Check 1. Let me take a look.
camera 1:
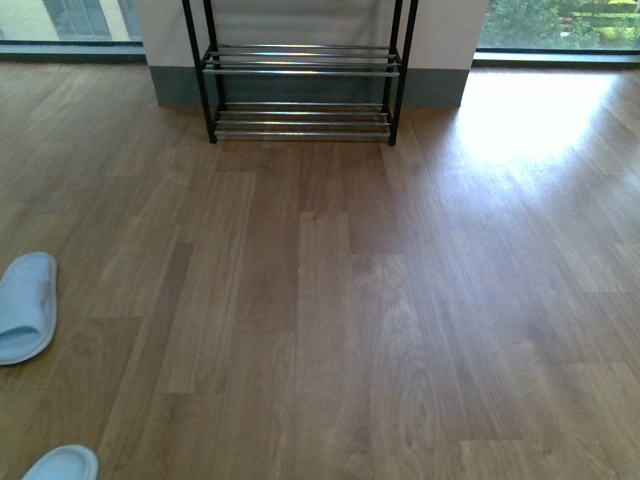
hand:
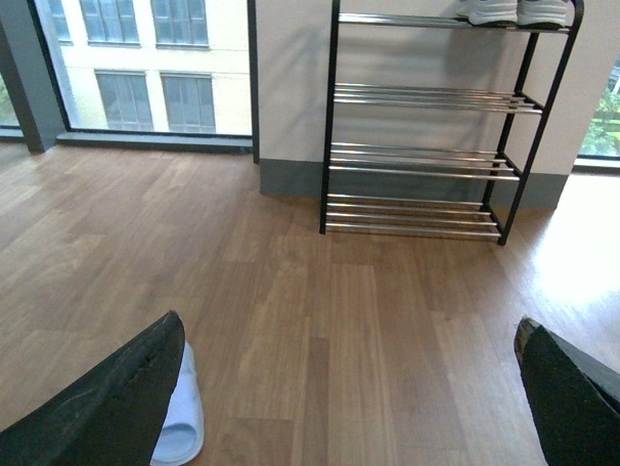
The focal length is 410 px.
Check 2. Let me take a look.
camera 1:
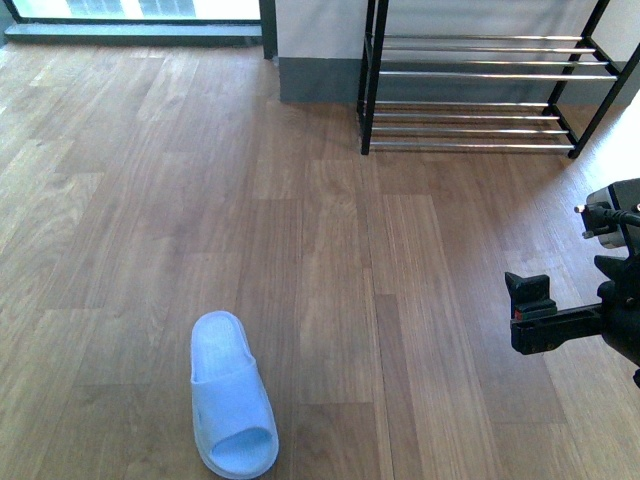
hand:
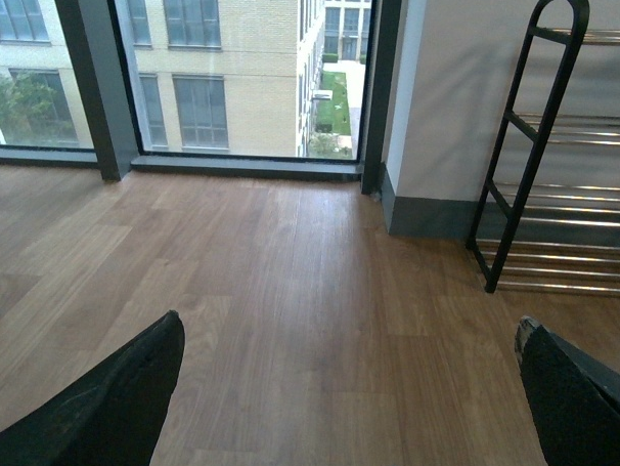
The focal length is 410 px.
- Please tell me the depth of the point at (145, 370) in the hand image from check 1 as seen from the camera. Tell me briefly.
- 7.9 cm or so.
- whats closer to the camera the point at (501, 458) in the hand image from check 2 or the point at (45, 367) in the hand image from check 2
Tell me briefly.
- Going with the point at (501, 458) in the hand image from check 2.
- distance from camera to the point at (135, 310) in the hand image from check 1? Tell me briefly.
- Close to 81.3 cm.
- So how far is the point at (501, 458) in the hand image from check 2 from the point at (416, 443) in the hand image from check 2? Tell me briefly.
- 11.8 cm
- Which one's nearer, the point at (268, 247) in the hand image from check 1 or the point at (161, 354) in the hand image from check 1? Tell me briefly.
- Looks like the point at (161, 354) in the hand image from check 1.
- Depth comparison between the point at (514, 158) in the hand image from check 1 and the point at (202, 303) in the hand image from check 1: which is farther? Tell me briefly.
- The point at (514, 158) in the hand image from check 1, I'd say.
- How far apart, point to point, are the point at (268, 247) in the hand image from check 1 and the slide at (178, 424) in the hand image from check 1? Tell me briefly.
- Close to 51.9 cm.
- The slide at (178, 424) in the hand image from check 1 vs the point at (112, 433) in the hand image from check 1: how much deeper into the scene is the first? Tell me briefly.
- 50.3 cm, approximately.
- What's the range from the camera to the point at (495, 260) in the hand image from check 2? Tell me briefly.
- 85.4 cm.
